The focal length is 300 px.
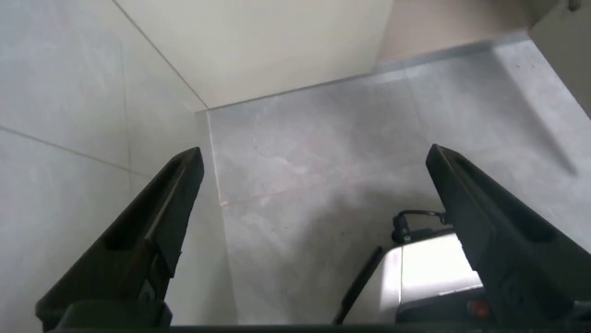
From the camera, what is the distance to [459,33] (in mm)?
678

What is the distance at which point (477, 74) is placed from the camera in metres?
0.806

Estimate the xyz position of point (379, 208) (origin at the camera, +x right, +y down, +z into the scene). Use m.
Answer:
(0.211, 0.094, 0.754)

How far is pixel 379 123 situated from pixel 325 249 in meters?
0.354

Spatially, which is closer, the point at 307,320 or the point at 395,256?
the point at 395,256

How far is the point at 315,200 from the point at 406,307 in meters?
0.349

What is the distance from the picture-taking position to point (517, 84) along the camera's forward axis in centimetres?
79.7

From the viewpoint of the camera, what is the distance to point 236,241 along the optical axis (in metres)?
0.754

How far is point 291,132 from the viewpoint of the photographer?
795 millimetres

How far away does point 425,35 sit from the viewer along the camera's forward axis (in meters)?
0.683

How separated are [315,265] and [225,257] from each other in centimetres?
21.8

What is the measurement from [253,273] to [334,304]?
21.0cm

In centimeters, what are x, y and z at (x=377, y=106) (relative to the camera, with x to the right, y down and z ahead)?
(21.8, -17.0, 80.1)

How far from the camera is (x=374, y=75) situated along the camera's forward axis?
2.667ft

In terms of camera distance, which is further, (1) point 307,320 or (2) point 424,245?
(1) point 307,320

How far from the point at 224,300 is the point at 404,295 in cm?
39.9

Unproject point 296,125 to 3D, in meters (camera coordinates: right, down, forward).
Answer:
(0.004, -0.120, 0.798)

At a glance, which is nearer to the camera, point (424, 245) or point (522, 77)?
point (424, 245)

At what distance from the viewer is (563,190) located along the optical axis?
29.37 inches

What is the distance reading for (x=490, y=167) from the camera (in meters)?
0.758

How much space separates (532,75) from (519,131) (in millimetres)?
162
